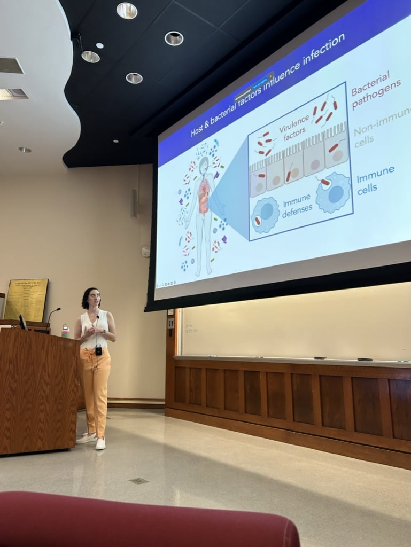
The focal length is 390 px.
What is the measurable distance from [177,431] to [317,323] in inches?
65.6

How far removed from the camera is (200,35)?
10.6 feet

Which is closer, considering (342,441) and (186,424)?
(342,441)

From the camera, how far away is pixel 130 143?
498 centimetres

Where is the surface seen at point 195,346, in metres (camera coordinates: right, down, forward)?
(-0.12, 0.84, 4.48)

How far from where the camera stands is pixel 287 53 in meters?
2.75

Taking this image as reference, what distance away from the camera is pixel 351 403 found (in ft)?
9.48

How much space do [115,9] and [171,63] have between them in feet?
2.21

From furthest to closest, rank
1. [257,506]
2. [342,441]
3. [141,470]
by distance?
[342,441]
[141,470]
[257,506]

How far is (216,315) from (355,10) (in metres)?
2.89

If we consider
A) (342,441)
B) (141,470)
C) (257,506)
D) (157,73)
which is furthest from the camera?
(157,73)

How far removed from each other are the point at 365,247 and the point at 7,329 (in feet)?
8.02

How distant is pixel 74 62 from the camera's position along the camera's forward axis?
11.9 ft

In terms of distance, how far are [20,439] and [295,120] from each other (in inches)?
113

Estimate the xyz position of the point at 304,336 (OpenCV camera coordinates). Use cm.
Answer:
(86, 55, 341)

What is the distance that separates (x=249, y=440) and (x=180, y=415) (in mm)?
1267

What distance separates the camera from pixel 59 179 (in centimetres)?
598

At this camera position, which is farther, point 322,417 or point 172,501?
point 322,417

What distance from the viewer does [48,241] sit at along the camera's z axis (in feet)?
19.0

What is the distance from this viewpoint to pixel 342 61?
2.32 metres

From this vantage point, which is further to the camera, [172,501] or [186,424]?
[186,424]

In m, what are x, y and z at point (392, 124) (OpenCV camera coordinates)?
(0.95, -0.76, 2.01)

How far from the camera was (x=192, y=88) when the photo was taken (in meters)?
3.75
